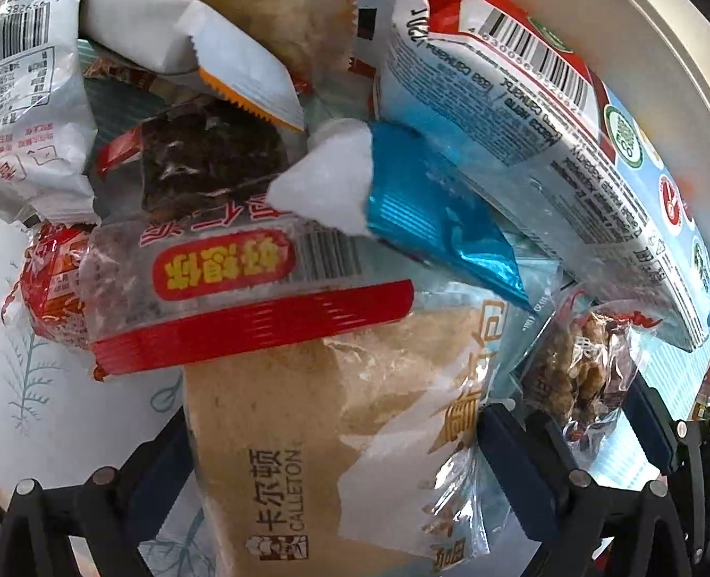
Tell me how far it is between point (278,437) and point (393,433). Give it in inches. 1.3in
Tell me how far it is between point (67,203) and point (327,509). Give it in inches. 5.6in
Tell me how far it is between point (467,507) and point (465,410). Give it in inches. 1.5in
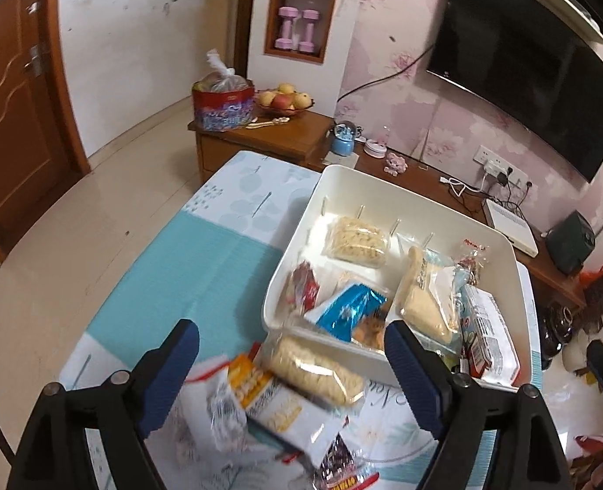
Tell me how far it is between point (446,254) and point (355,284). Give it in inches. 8.0in
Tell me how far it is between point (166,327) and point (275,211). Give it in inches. 9.1in
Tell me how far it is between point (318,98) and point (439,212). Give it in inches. 39.0in
